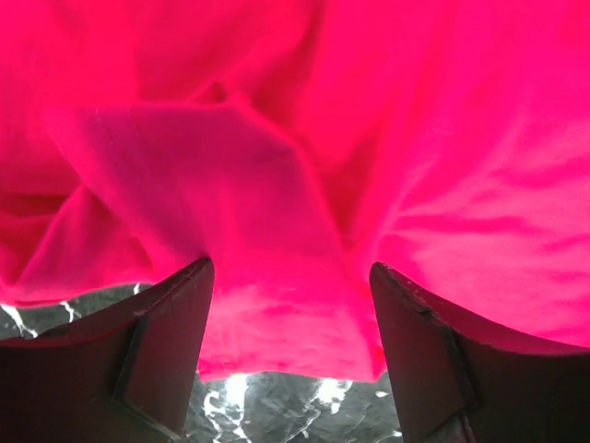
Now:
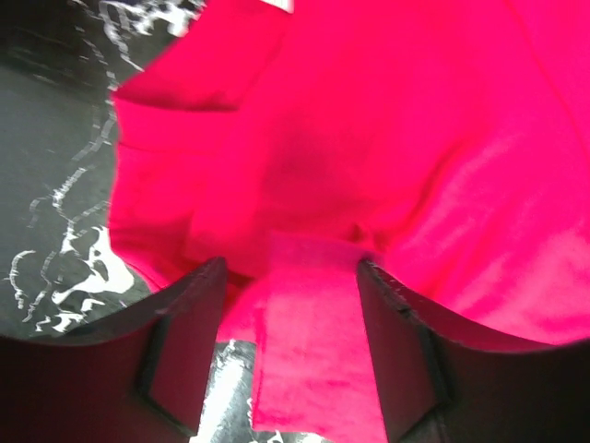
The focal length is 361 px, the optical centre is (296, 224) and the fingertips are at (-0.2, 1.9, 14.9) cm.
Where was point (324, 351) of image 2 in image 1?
[244, 275]
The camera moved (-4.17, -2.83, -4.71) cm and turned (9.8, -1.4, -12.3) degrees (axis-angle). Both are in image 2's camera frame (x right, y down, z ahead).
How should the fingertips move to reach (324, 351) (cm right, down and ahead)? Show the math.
In image 1: (244, 275)
Lens distortion: small
Without the rotation = (244, 275) rotated by (-9.8, 1.4, 12.3) degrees = (234, 327)
Shift in x = 234 - 324 = -90 px
Pixels from centre = 234 - 296 = -62 px
Depth = (focal length * move right - pixels from centre * move ahead) / shift = (361 * (-4.17) - (-62) * (-4.71)) / (-90) = (-1505.37 - 292.02) / (-90) = -1797.39 / (-90) = 20.0 cm
Right of the camera = (x - centre x) * depth / focal length = (324 - 296) * 20.0 / 361 = 1.6 cm
Down from the camera = (y - centre y) * depth / focal length = (351 - 224) * 20.0 / 361 = 7.0 cm
Offset = (right, down, depth) - fingertips = (1.6, 7.0, 20.0) - (-0.2, 1.9, 14.9) = (1.8, 5.1, 5.1) cm
Would closing now pinch that exact spot? no
